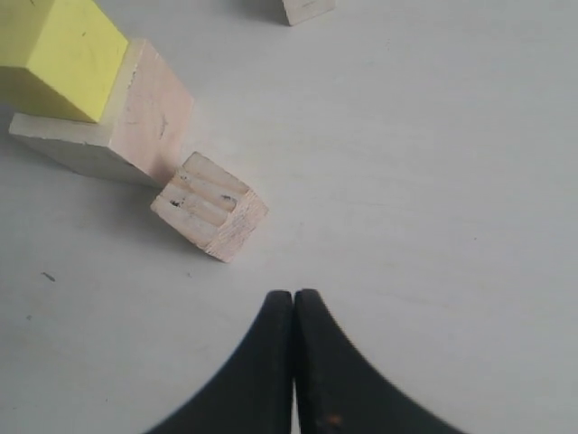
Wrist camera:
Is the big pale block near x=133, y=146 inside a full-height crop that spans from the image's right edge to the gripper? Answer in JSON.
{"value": "no"}
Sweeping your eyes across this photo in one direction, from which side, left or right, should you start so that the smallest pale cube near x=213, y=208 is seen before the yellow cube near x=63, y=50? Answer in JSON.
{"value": "right"}
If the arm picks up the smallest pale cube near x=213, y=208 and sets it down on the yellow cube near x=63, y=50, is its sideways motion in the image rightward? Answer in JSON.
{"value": "no"}
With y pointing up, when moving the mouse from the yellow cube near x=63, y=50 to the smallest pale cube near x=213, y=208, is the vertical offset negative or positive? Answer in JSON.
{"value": "negative"}
